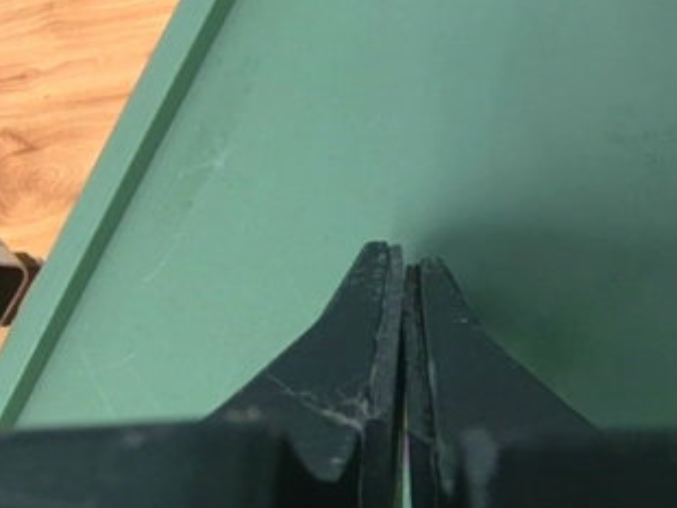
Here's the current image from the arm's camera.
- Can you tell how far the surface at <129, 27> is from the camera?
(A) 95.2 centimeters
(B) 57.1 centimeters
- (B)
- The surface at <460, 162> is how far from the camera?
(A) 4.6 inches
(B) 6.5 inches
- (B)
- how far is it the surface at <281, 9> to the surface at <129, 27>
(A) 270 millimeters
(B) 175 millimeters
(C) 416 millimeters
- (C)
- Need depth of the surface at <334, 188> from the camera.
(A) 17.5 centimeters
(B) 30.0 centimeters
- (A)
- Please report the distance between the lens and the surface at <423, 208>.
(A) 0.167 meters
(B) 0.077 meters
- (A)
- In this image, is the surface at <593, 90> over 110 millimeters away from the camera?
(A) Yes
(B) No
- (A)
